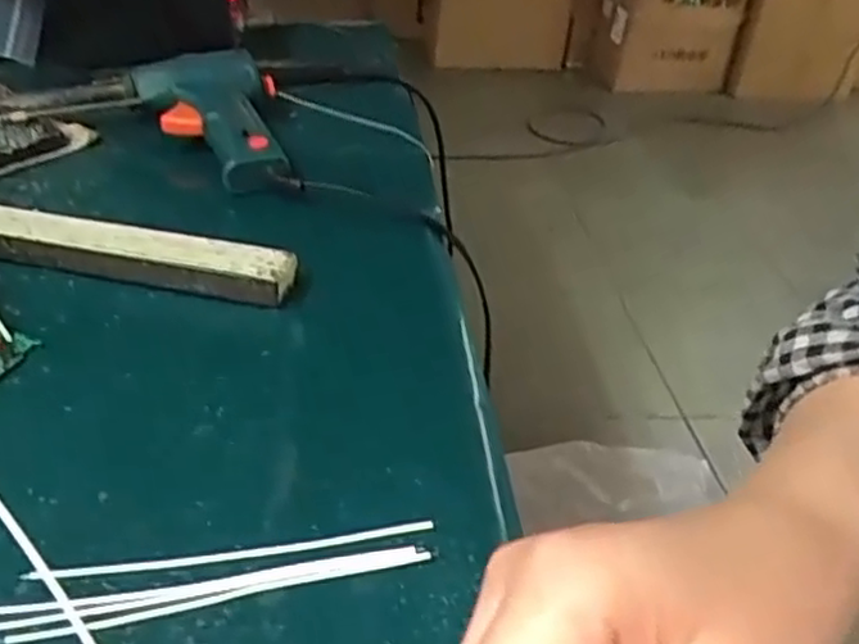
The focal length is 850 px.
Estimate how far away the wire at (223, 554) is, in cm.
30.3
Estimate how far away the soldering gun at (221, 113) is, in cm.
56.9
